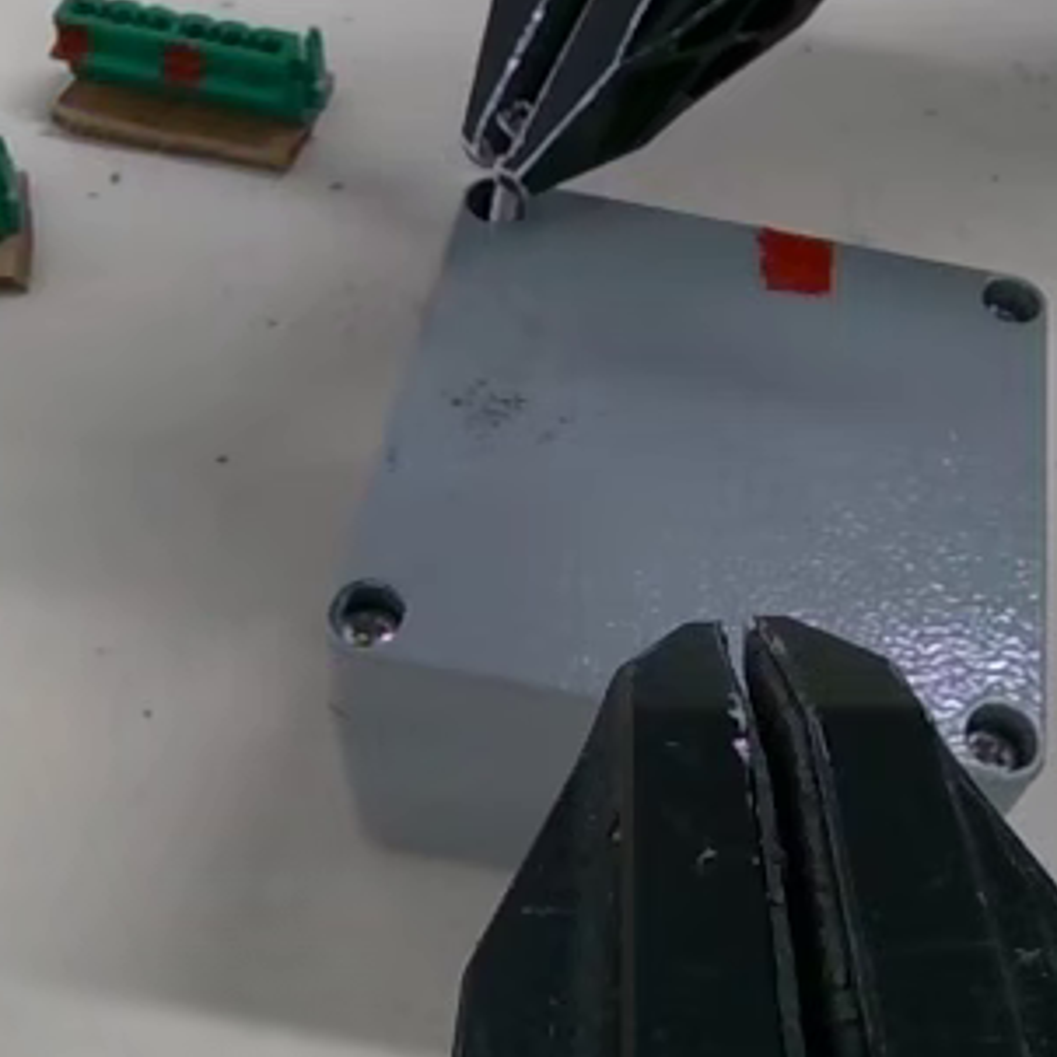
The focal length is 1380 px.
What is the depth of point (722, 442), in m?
0.157
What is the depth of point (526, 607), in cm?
14.4
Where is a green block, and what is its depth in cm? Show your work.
Pixel: (190, 57)
Edges: (58, 35), (331, 80)
Span in pixels = sqrt((331 - 58)^2 + (80 - 35)^2) = 277 px
Physical span ≈ 4.9 cm
Distance from the camera = focal length * physical span / span in pixels = 1380 * 4.9 / 277 = 24.4 cm
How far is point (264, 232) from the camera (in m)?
0.244
